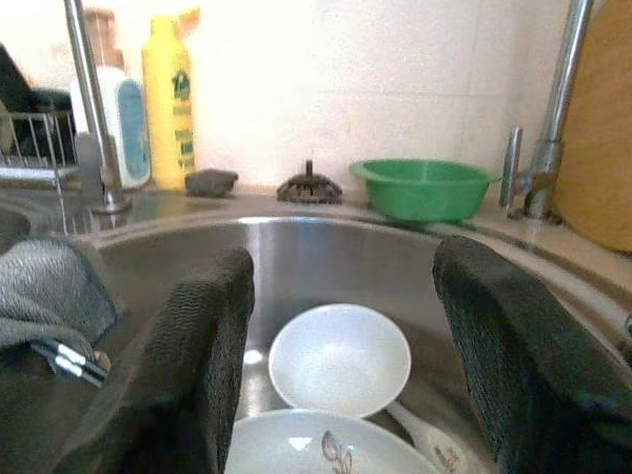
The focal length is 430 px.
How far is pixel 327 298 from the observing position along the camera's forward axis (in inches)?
17.16

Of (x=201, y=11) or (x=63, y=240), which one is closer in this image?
(x=63, y=240)

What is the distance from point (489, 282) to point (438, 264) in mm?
25

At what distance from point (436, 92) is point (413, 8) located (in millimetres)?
94

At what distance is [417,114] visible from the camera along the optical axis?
1.645ft

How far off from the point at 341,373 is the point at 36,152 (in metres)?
0.42

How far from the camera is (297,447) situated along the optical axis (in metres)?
0.34

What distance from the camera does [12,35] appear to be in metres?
0.50

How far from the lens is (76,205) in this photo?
0.45 meters

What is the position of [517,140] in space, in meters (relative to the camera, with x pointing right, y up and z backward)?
(0.183, 0.087, -0.387)

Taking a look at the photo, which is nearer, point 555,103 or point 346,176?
point 555,103

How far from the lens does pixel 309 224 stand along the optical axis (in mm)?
437

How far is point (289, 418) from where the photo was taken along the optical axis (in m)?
0.35

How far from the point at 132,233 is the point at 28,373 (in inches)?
5.84

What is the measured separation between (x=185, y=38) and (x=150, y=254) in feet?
0.87

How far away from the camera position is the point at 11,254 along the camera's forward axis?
0.31m

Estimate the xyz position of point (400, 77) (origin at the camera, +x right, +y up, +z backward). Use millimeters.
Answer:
(98, 185, -490)

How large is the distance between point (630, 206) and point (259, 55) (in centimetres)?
39.7

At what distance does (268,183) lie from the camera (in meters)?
0.54

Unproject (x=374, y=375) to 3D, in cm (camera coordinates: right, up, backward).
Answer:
(5.2, -12.4, -38.6)
